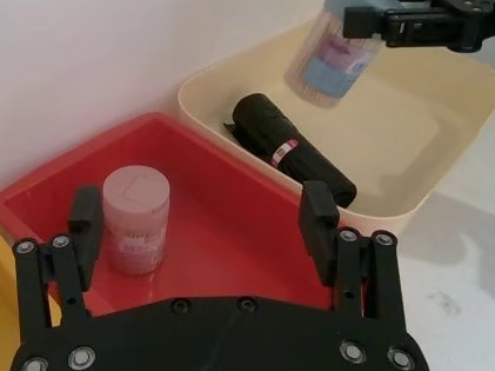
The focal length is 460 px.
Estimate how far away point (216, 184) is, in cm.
41.2
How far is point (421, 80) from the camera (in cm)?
61.1
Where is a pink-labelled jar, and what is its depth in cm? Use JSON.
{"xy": [136, 217], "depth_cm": 33.4}
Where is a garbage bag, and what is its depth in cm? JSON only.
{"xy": [296, 152], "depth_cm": 46.1}
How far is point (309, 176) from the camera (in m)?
0.441
